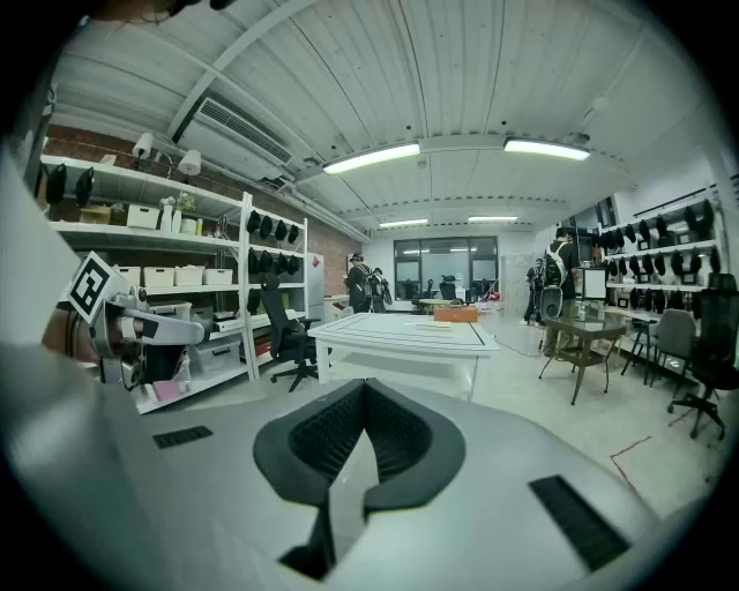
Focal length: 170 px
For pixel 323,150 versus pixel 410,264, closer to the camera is pixel 323,150.
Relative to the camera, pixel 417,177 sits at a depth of 2.79 m.
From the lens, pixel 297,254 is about 2.32 m away.
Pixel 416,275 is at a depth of 5.46 m.
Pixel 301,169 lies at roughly 2.44 m from the camera.
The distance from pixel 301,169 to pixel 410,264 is 4.09 m.
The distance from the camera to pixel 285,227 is 2.01 m.
